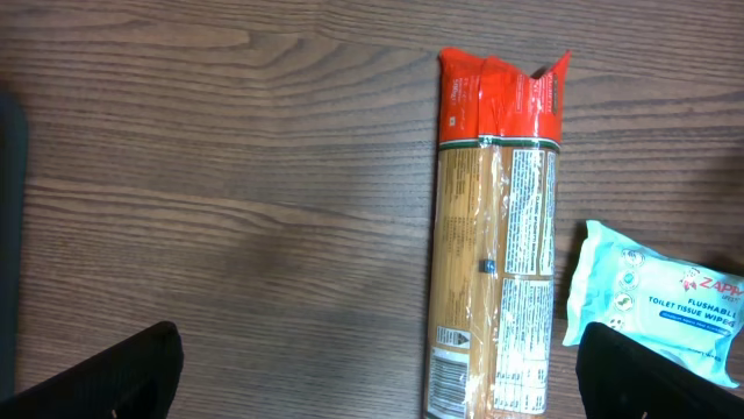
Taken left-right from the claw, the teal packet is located 19.5 centimeters right.
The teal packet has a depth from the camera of 24.9 centimeters.
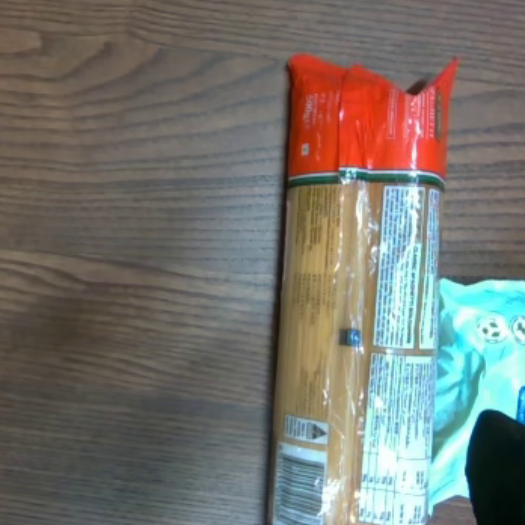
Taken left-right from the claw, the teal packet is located 15.0 centimeters right.
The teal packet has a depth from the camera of 24.2 centimeters.
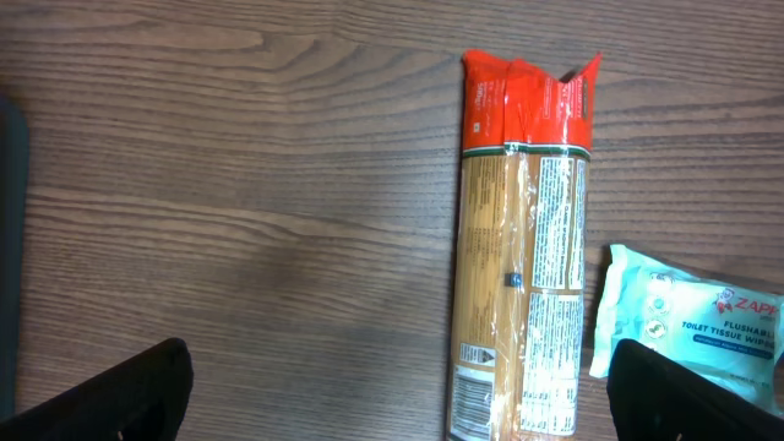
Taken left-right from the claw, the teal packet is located 20.4 centimeters right.
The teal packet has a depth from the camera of 25.9 centimeters.
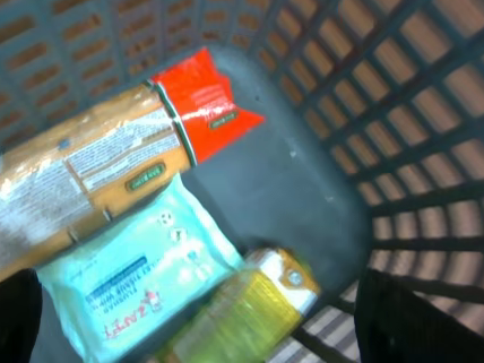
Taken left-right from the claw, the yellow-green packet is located 4.2 centimeters right.
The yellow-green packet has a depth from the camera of 23.1 centimeters.
